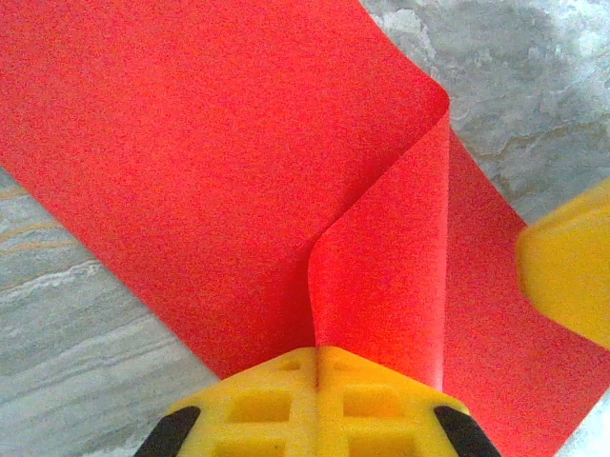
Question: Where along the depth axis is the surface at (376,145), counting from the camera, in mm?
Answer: About 103 mm.

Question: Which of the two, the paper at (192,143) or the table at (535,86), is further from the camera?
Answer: The table.

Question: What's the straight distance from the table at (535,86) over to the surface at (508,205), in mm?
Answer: About 44 mm.

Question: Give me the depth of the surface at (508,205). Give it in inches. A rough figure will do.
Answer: About 5 in.

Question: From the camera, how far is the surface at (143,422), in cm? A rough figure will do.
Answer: About 8 cm.

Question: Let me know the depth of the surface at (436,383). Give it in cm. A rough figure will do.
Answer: About 10 cm.

